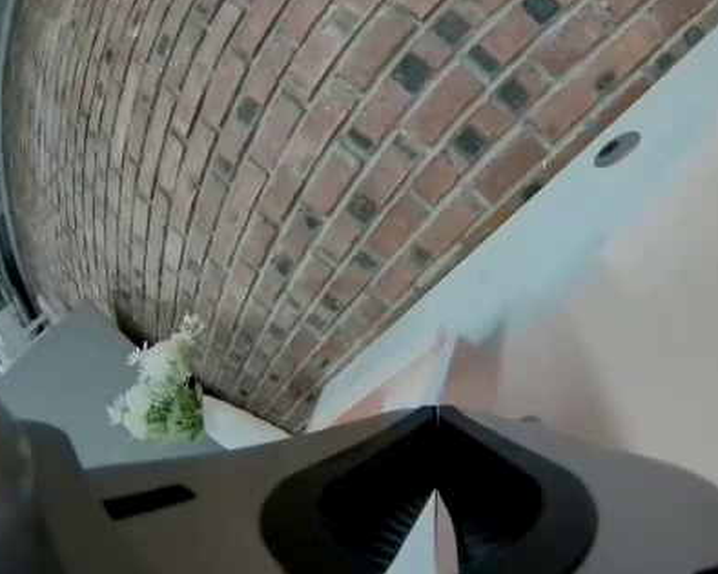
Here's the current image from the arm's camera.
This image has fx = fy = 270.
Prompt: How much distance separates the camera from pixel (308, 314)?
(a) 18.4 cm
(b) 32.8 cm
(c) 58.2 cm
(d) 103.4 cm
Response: c

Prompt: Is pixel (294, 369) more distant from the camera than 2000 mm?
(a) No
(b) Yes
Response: a

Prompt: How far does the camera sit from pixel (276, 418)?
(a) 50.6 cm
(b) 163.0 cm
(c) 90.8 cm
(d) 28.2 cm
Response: c

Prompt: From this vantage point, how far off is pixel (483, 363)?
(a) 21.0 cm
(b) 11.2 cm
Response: a

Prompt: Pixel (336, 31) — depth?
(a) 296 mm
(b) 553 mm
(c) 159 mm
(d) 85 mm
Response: a

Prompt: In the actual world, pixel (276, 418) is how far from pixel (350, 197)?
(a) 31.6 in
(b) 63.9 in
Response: a

